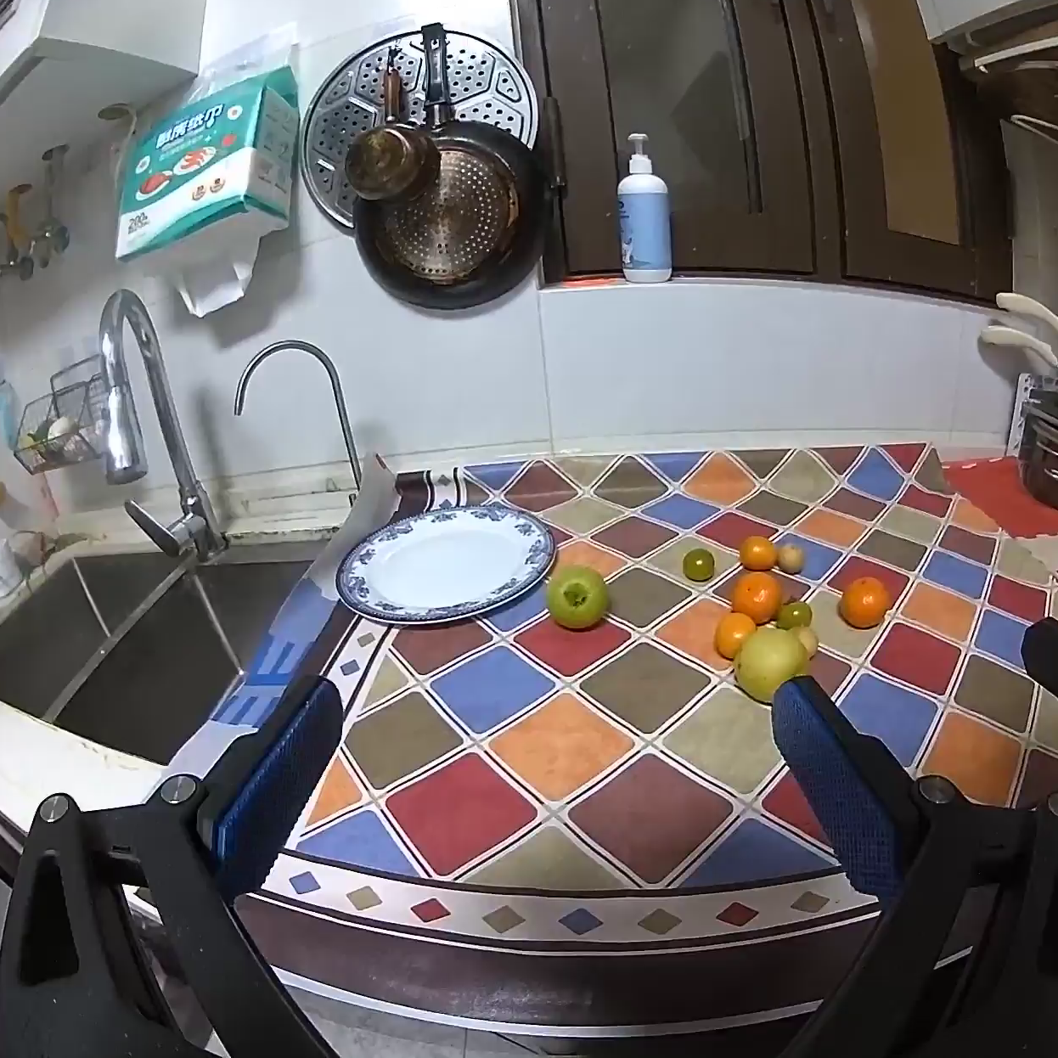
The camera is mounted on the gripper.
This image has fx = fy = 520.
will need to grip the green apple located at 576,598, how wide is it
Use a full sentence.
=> The physical width of the green apple located at 576,598 comes out to 0.047 m.
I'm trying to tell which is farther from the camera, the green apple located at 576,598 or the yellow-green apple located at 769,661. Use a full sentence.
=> Between the yellow-green apple located at 769,661 and the green apple located at 576,598, the one that lies farther from the camera is the green apple.
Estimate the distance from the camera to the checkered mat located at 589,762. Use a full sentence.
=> The photo places the checkered mat located at 589,762 at a depth of 0.291 m.
